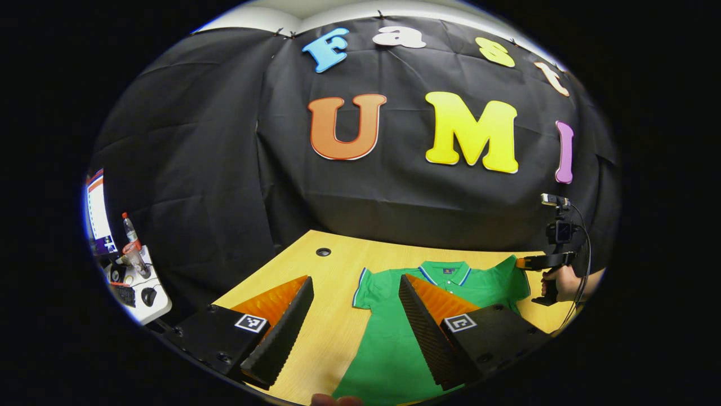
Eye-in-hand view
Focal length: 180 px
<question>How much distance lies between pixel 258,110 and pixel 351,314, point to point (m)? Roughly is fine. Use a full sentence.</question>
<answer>Pixel 258,110 and pixel 351,314 sit about 0.88 meters from each other.</answer>
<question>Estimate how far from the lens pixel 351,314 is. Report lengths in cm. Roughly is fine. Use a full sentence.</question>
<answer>The range from the camera to pixel 351,314 is 32 centimeters.</answer>
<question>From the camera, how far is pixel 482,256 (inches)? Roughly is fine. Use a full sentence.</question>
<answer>Looking through the camera, pixel 482,256 is about 20 inches away.</answer>
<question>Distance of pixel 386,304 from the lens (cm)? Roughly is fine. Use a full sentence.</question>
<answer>Relative to the camera, pixel 386,304 sits at a depth of 35 centimeters.</answer>
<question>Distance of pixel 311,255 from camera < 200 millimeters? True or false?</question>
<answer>False.</answer>
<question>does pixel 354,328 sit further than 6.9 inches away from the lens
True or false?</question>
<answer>True.</answer>
